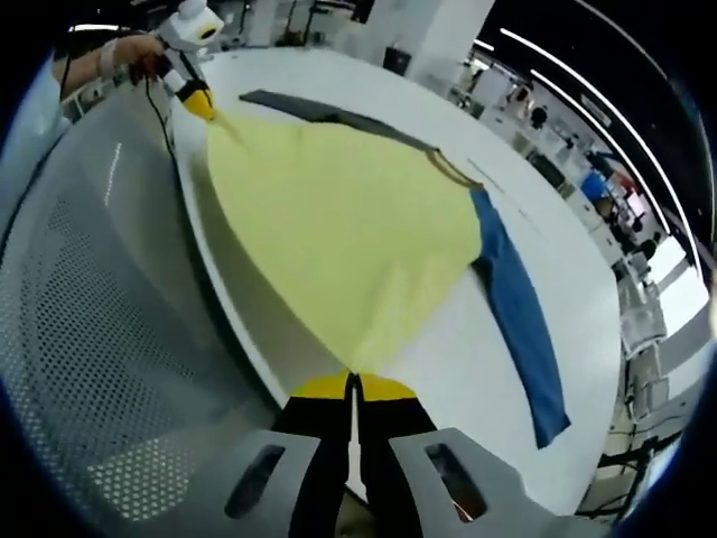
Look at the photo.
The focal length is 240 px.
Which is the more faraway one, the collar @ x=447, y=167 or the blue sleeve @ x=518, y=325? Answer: The collar.
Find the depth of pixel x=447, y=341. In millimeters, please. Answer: ~213 mm.
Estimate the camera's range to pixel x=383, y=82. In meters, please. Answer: ~0.786 m.
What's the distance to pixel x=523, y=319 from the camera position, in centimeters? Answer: ~25.3 cm.
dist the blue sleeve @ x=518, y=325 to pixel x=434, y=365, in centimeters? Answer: ~14.5 cm.
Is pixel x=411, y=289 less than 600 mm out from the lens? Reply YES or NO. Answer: YES.
